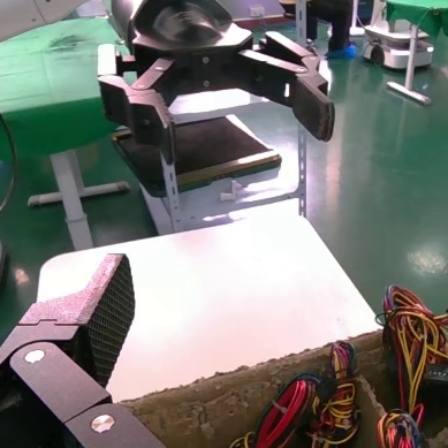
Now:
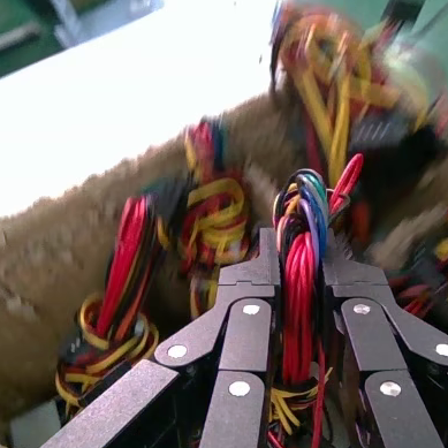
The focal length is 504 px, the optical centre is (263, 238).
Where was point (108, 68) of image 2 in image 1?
[213, 252]
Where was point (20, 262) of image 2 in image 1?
[221, 402]
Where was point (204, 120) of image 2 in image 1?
[341, 342]
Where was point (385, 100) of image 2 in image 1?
[445, 357]
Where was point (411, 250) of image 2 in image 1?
out of view
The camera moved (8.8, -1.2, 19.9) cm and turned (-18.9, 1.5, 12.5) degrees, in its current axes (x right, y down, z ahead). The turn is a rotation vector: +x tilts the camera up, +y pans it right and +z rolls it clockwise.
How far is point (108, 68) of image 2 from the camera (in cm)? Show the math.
Same point in image 1: (213, 252)
Lens distortion: small
With the camera's turn undone = (213, 252) rotated by (18.9, -1.5, -12.5) degrees = (183, 95)
Shift in x = 183 - 108 = 75 px
Pixels from centre = 183 - 263 = -80 px
Depth = (focal length × move right - pixels from centre × move ahead) / shift = (504 × 8.8 - (-80) × 19.9) / 75 = (4435.2 - (-1592)) / 75 = 6027.2 / 75 = 80.4 cm
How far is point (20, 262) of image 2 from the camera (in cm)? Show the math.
Same point in image 1: (221, 402)
Lens distortion: small
With the camera's turn undone = (221, 402) rotated by (18.9, -1.5, -12.5) degrees = (227, 238)
Shift in x = 227 - 20 = 207 px
Pixels from centre = 227 - 263 = -36 px
Depth = (focal length × move right - pixels from centre × move ahead) / shift = (504 × 8.8 - (-36) × 19.9) / 207 = (4435.2 - (-716.4)) / 207 = 5151.6 / 207 = 24.9 cm
